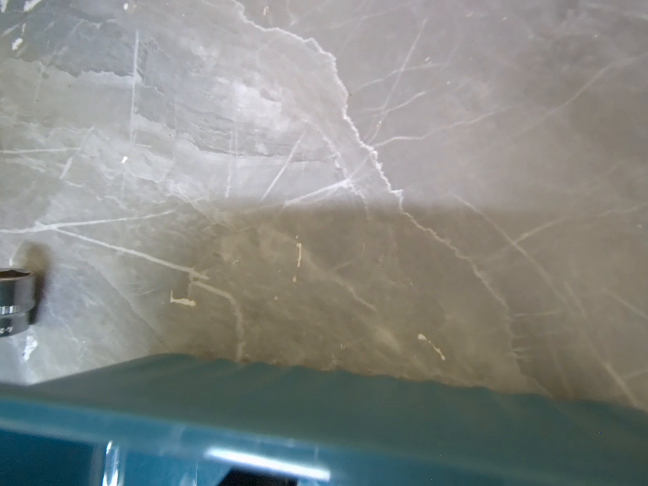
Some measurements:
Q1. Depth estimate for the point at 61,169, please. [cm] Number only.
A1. 15

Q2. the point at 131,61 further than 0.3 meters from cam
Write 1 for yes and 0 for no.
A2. 0

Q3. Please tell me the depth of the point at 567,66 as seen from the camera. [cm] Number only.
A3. 9

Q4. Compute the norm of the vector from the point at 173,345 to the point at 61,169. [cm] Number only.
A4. 10

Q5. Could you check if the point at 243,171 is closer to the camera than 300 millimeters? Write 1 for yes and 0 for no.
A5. 1

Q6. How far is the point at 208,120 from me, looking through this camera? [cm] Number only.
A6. 13

